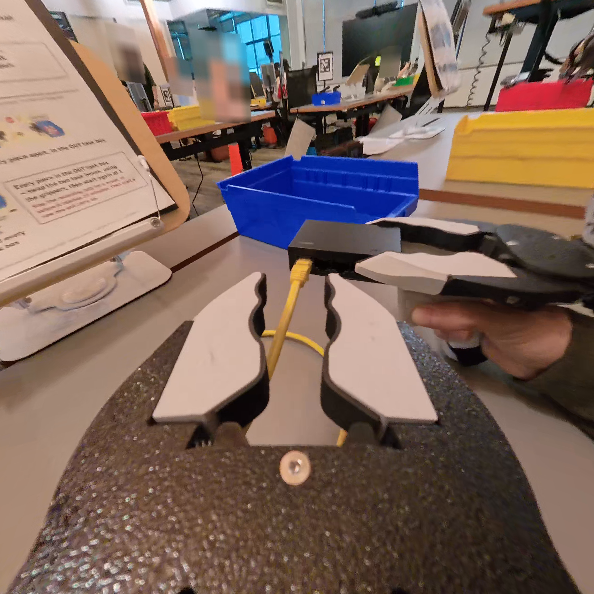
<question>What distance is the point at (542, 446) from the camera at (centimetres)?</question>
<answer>Maybe 18.4 centimetres.</answer>
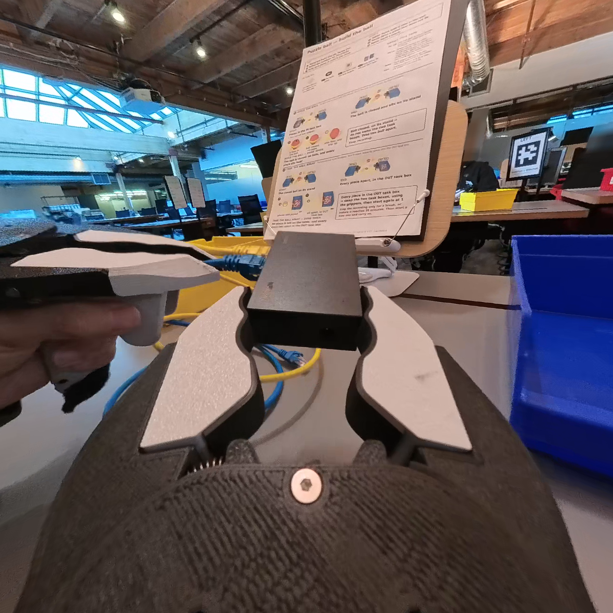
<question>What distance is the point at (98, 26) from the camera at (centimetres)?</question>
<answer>Maybe 370.6 centimetres.</answer>
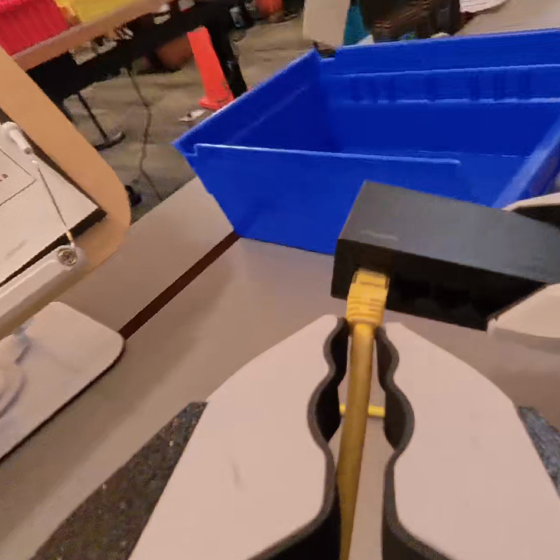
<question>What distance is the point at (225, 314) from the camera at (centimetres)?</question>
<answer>Maybe 42.1 centimetres.</answer>
